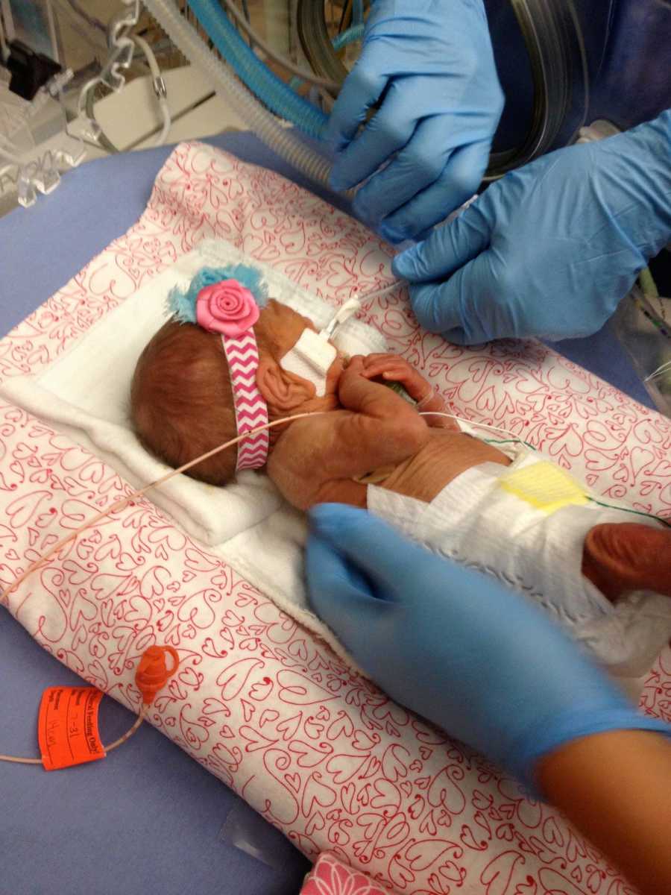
I'd like the distance from the camera to the pink flower headband.

It's about 429mm away.

Tell me how long the yellow tape on diaper is, end to end.

It measures roughly 36mm.

Any idea how wide the plastic tube connector @ (155, 671) is?

Approximately 14mm.

Quick check: how far is the yellow tape on diaper @ (544, 487) from the plastic tube connector @ (155, 671)?

Just about 175mm.

